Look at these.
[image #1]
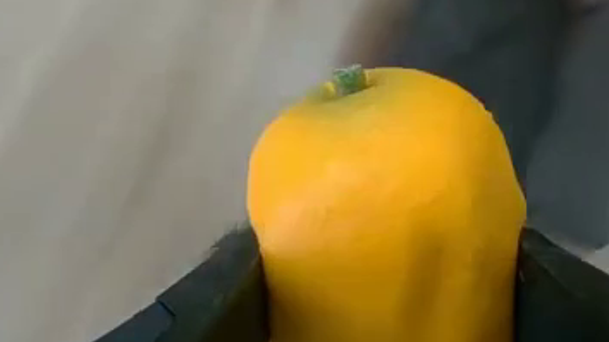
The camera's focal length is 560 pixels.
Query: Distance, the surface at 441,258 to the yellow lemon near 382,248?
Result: 1.0 cm
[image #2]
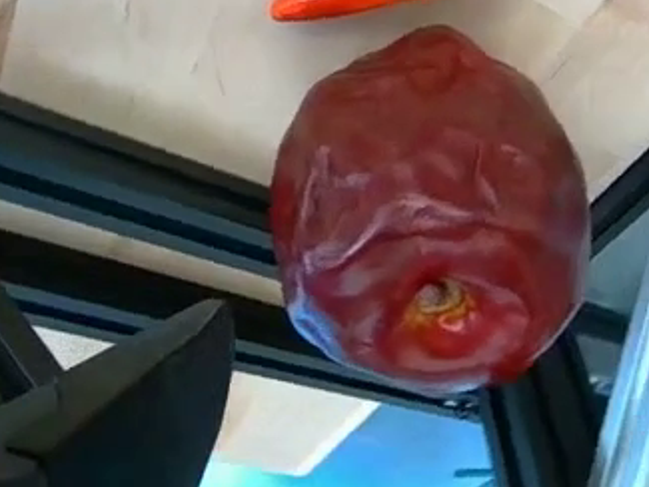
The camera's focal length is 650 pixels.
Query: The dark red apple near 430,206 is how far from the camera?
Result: 12.1 cm
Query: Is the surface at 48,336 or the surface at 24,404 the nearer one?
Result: the surface at 24,404
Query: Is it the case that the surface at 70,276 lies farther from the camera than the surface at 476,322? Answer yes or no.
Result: yes
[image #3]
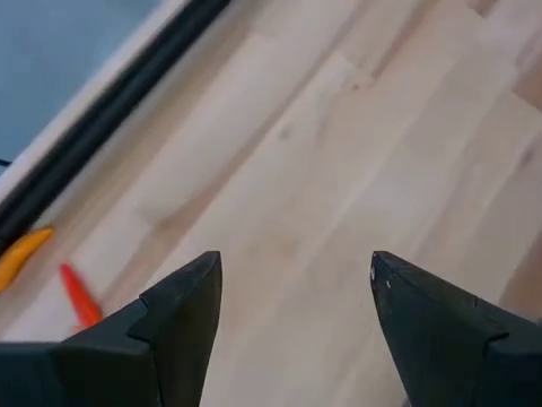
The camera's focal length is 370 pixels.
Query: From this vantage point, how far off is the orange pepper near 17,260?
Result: 26.0 cm
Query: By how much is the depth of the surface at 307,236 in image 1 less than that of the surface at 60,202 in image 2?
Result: 9.6 cm
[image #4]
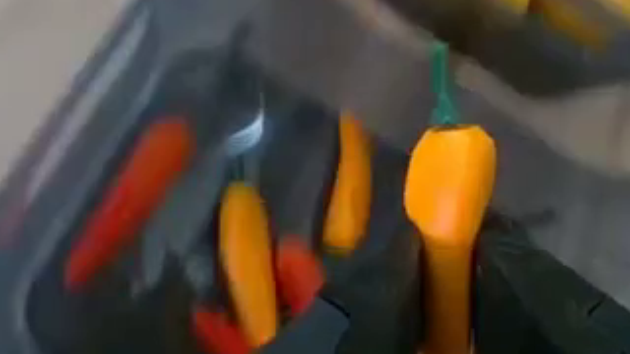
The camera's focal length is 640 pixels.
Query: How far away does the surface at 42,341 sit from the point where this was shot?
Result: 20.4 cm
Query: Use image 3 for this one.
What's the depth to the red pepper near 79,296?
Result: 26.4 cm
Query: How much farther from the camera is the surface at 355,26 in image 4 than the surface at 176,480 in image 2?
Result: 17.5 cm
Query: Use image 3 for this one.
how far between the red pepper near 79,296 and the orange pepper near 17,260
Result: 5.1 cm
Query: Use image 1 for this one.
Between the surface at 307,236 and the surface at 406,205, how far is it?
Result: 1.7 cm
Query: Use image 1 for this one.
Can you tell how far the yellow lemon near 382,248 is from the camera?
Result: 9.1 cm
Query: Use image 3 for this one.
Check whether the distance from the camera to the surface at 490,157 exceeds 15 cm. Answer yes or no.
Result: yes
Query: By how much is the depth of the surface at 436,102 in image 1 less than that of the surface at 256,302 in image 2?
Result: 14.8 cm
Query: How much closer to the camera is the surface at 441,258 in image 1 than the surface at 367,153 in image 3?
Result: 20.7 cm
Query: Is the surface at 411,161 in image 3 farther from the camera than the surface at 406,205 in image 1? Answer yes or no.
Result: yes
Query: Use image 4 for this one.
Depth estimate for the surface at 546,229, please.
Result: 28.1 cm
